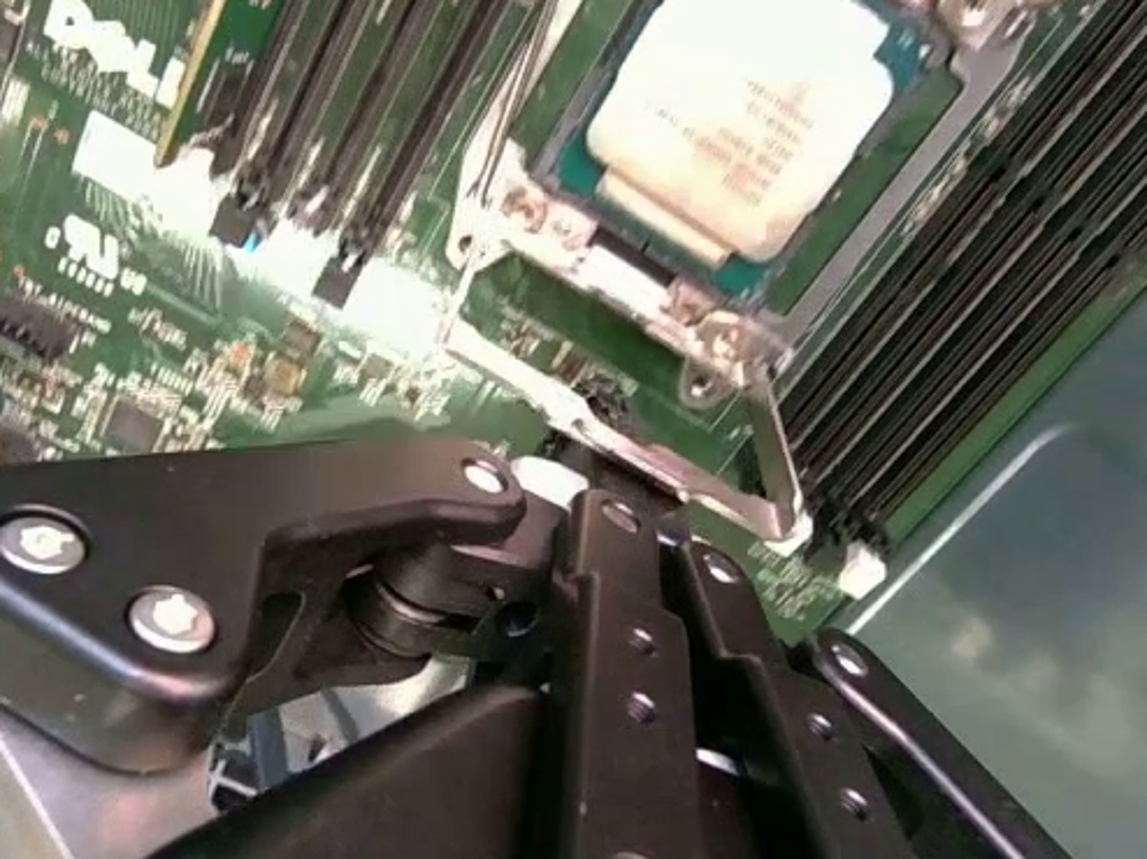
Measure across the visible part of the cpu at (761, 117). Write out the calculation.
Actual size ≈ 4.5 cm
Endpoints: (634, 38), (844, 170)
Apparent size = √((844 - 634)² + (170 - 38)²) = 248 px
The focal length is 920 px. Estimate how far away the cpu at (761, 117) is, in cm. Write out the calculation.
Distance = focal length × actual size / apparent size = 920 × 4.5 / 248 = 16.7 cm
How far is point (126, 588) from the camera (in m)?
0.07
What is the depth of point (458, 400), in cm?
19.9
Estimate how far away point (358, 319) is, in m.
0.19
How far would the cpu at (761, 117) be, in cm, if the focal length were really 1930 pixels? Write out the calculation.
Distance = focal length × actual size / apparent size = 1930 × 4.5 / 248 = 35.0 cm
